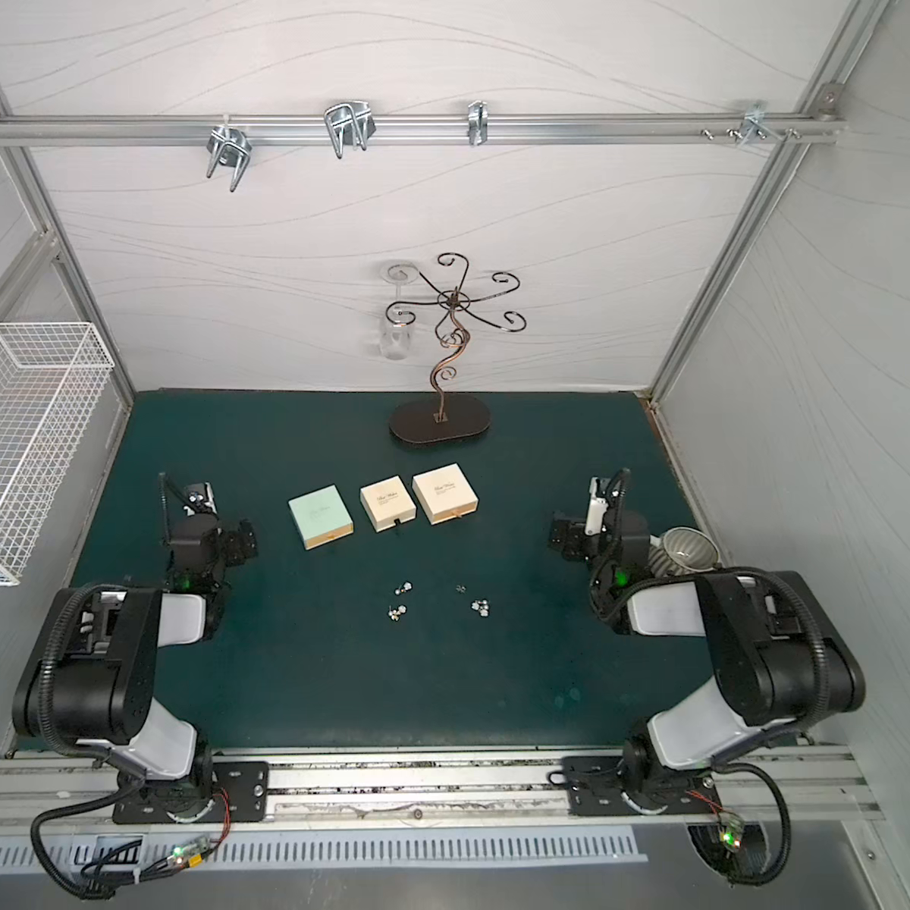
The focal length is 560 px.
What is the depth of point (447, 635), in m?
0.90
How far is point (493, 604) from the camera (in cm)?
92.5
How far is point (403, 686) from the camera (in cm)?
85.9
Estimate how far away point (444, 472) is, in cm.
104.3
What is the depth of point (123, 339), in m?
1.17
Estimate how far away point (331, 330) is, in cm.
116.3
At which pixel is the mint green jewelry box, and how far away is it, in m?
(321, 516), 0.998 m
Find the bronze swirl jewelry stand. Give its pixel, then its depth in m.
(456, 321), 0.988 m
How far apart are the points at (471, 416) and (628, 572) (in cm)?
50.1
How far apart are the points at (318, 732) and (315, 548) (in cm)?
29.2
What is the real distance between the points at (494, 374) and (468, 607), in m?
0.53
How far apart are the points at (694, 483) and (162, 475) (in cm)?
103.9
